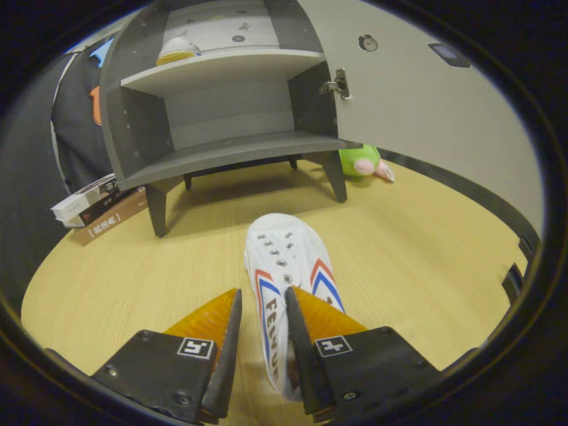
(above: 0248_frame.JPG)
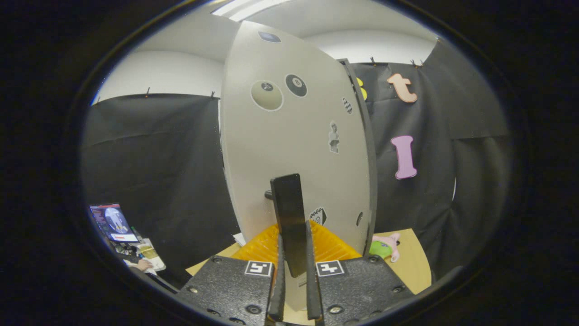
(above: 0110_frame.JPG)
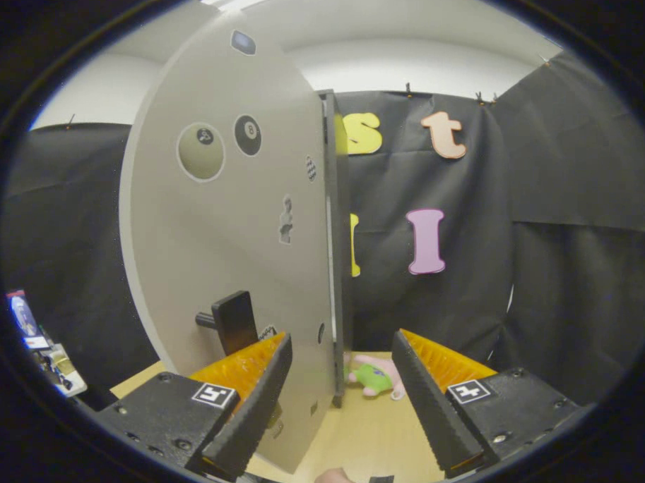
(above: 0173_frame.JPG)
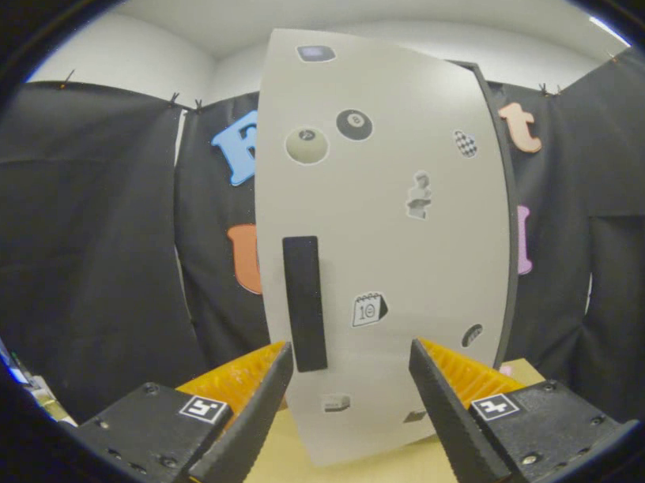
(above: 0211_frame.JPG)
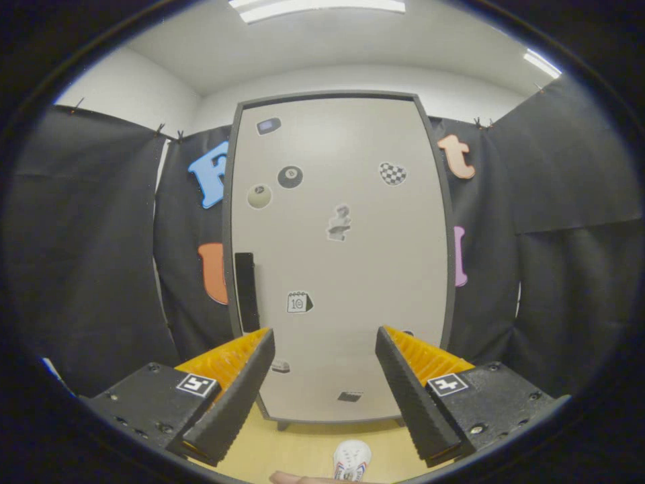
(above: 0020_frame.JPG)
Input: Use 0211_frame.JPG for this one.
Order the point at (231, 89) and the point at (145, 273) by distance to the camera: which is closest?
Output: The point at (145, 273)
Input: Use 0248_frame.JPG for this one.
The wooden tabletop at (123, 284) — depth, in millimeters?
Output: 189 mm
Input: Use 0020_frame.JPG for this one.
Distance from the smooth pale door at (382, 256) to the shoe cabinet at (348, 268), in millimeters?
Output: 57 mm
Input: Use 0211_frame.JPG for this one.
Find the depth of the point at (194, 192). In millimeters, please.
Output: 1026 mm
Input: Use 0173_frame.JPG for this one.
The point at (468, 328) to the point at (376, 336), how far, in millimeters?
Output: 458 mm
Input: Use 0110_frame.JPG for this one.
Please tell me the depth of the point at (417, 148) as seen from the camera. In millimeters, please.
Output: 699 mm
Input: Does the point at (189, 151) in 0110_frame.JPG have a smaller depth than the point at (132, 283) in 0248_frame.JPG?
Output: No
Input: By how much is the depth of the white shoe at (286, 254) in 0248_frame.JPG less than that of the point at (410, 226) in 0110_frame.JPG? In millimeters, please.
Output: 574 mm
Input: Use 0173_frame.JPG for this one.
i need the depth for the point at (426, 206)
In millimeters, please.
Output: 873 mm
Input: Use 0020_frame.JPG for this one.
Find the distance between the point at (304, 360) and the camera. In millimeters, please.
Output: 345 mm
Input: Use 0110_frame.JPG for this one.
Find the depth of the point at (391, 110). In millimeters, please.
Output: 737 mm
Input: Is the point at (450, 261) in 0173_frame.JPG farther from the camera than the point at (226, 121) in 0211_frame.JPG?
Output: No
